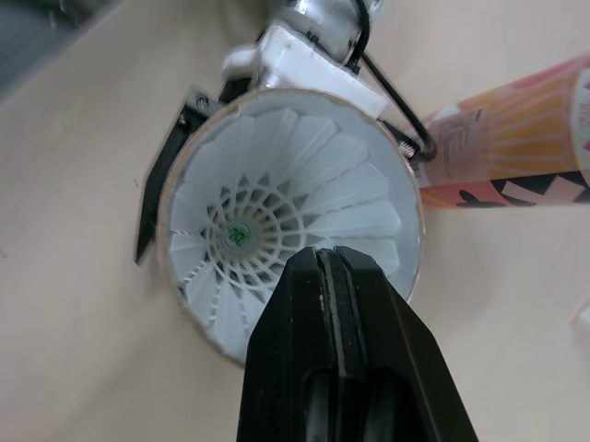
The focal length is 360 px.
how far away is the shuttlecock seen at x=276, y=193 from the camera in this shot 158 millimetres
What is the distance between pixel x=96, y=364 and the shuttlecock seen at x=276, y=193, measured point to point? 135 millimetres
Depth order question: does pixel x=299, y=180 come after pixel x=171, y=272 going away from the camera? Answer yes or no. yes
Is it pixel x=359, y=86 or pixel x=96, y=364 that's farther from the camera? pixel x=96, y=364
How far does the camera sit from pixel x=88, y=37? 188 millimetres
